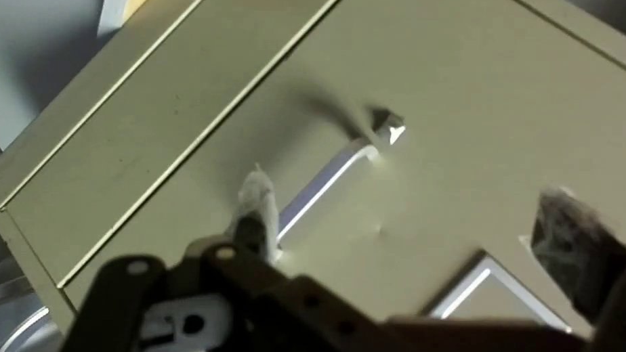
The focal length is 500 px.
Q: If you measured straight from the point at (510, 334) to the point at (404, 28) with a ruler, what would you get?
[A] 14.7cm
[B] 28.2cm
A: B
Q: Is the point at (404, 28) more distant from the camera than 22cm?
[A] Yes
[B] No
A: A
Q: Looking at this photo, what's the depth of the point at (278, 300)?
[A] 4.9cm
[B] 9.2cm
A: B
Q: Which is farther out, the point at (535, 175) or the point at (188, 95)?
[A] the point at (188, 95)
[B] the point at (535, 175)
A: A
Q: How far into the scene is the point at (510, 334), counting from the camera?
[A] 9.5cm
[B] 17.1cm
[C] 30.7cm
A: A
Q: which one closer to camera, the point at (354, 191) or the point at (614, 301)?
[A] the point at (354, 191)
[B] the point at (614, 301)
A: B
